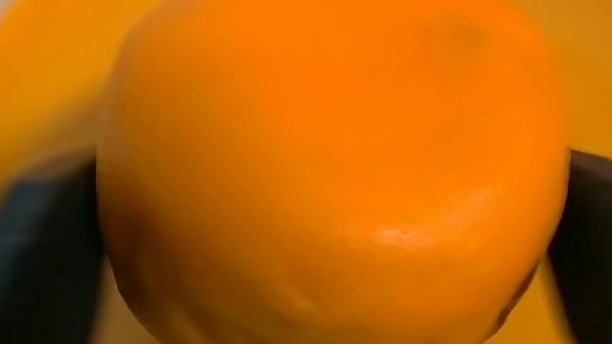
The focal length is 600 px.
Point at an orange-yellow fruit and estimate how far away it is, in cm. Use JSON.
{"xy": [334, 169], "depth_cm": 6.8}
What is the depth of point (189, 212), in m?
0.07
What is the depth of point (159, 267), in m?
0.07
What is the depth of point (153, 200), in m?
0.07
